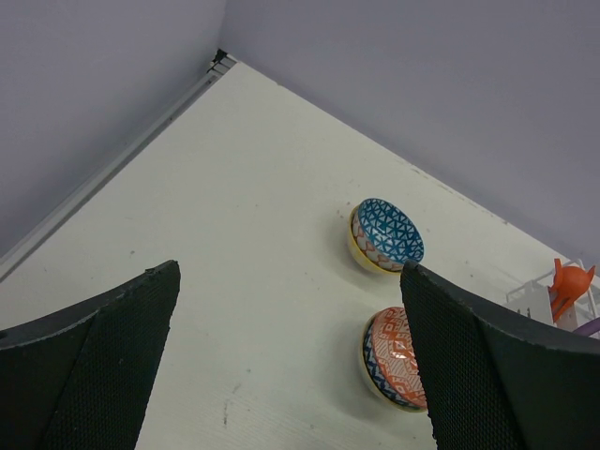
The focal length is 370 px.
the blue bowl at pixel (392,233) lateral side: right
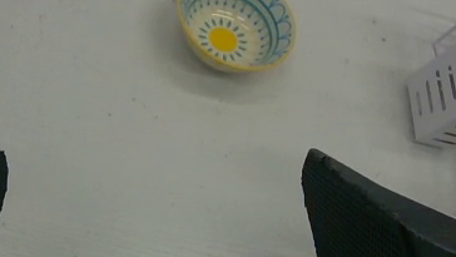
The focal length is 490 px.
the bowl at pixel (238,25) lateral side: right
